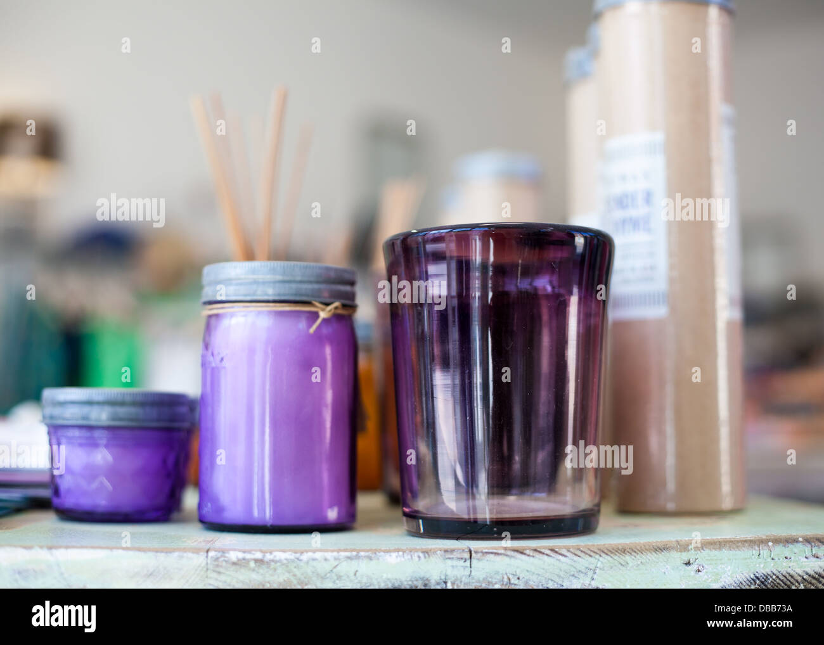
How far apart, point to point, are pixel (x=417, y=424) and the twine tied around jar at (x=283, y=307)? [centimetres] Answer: 8.8cm
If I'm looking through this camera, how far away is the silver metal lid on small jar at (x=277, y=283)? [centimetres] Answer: 64.8cm
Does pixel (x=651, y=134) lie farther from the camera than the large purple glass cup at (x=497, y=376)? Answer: yes
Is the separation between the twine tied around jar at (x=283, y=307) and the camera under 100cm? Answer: yes
